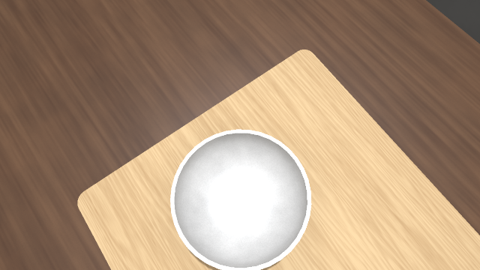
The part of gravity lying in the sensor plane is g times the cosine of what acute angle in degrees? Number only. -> 72
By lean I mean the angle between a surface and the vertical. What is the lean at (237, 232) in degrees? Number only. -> 88
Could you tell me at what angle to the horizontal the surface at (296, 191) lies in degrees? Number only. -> 57
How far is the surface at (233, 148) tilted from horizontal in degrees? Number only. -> 50
